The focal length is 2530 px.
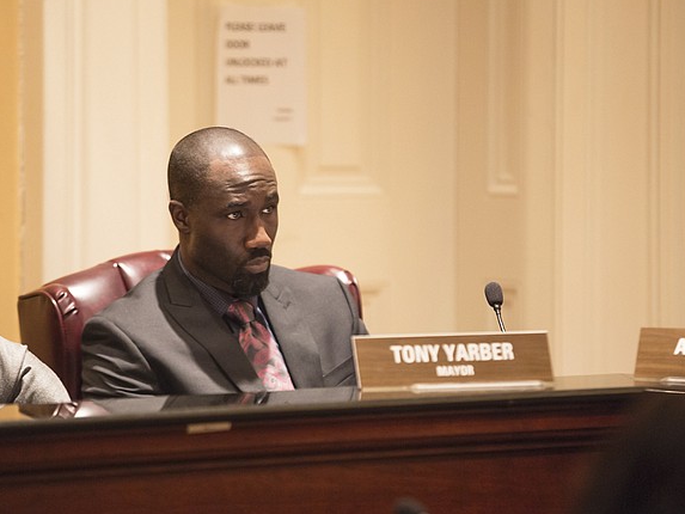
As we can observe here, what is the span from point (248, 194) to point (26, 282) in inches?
69.2

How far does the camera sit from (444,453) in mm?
3712

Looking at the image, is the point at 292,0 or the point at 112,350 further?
the point at 292,0

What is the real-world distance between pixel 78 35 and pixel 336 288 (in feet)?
5.16

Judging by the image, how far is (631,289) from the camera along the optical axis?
847 centimetres

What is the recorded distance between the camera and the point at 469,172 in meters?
8.97

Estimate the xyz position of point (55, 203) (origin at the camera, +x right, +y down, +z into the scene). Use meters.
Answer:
(-0.79, -0.15, 6.92)

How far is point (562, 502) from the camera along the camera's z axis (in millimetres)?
3808

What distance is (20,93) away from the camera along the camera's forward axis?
6926mm

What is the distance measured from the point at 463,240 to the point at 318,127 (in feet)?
2.37

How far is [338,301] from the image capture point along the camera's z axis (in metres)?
5.72

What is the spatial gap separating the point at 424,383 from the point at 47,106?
3.19 m

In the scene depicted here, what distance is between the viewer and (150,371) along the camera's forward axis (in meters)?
4.93

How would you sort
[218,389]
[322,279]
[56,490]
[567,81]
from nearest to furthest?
[56,490]
[218,389]
[322,279]
[567,81]

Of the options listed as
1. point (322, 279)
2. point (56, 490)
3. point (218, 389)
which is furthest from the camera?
point (322, 279)

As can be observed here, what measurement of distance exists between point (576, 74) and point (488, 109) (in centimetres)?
56

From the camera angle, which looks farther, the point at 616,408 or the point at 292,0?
the point at 292,0

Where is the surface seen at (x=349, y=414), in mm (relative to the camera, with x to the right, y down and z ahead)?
(10, 224, 3606)

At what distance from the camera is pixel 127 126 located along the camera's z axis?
7147 millimetres

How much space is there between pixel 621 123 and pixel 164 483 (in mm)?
5127

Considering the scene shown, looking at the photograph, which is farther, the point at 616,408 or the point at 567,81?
the point at 567,81

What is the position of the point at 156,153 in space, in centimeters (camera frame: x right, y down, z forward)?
(-53, -30, 722)

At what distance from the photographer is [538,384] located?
401cm
